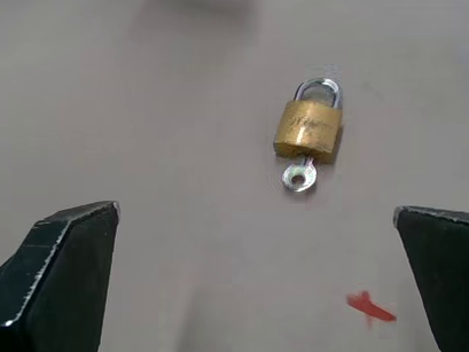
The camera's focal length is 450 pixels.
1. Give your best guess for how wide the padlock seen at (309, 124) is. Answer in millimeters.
Roughly 23 millimeters
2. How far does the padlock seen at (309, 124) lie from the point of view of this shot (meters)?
Roughly 0.180 meters
